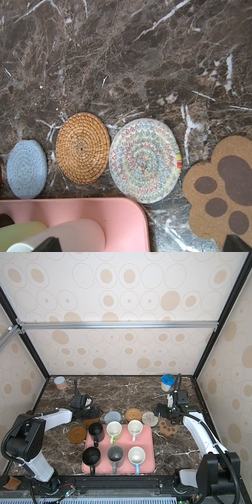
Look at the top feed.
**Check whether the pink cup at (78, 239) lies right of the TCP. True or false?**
False

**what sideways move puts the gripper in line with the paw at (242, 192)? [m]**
The horizontal offset in the image from the tool tip to the paw at (242, 192) is 0.111 m right.

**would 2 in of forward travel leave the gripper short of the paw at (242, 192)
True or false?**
True

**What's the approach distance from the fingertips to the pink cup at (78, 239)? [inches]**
The remaining forward travel before the fingers are even with the pink cup at (78, 239) is 3.1 in.

